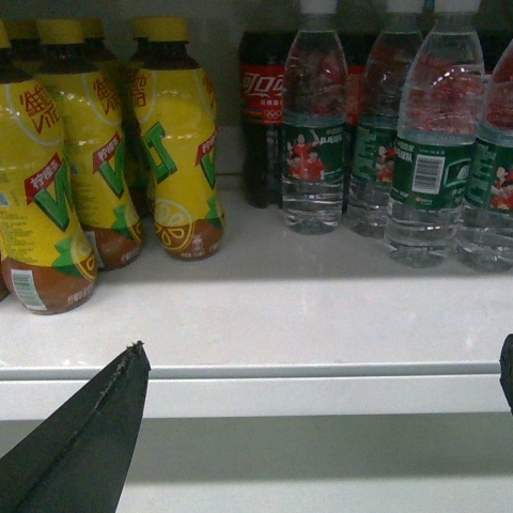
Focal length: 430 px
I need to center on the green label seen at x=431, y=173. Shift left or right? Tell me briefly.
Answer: Should be right.
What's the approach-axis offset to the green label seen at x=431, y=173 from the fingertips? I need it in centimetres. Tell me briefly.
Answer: Around 26.8 centimeters forward.
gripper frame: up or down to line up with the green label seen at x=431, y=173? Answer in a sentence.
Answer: You'd move down.
